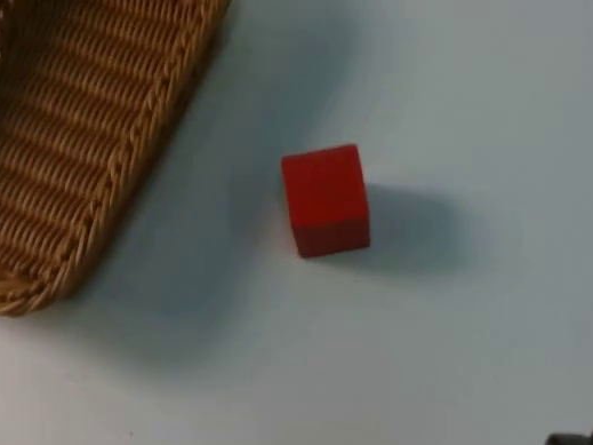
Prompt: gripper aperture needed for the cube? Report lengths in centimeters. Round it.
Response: 5 centimetres.

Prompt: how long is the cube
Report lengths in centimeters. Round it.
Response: 7 centimetres.

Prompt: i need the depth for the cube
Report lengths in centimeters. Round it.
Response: 42 centimetres.

